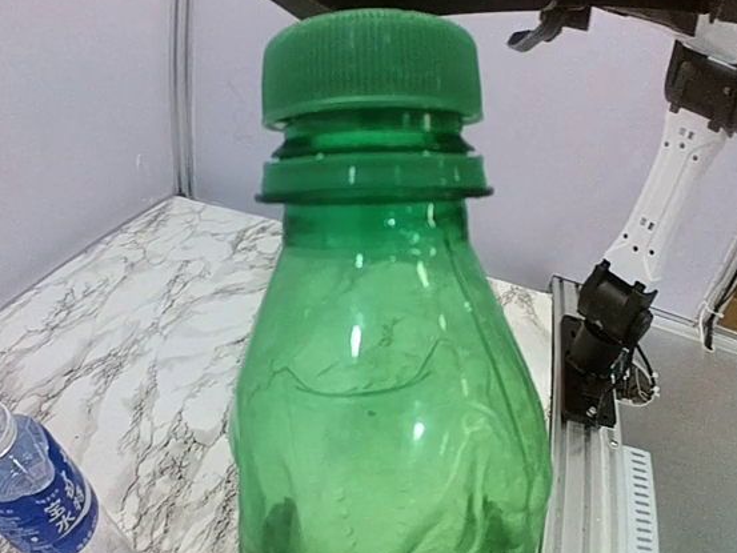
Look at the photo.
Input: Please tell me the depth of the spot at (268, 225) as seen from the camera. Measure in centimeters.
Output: 74.3cm
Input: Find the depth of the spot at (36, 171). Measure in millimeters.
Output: 516mm
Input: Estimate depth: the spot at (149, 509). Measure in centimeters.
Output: 31.5cm
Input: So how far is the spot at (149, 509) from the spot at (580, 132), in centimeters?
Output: 69.9cm
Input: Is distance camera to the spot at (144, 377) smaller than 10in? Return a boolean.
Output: False
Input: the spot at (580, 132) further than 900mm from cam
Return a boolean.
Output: False
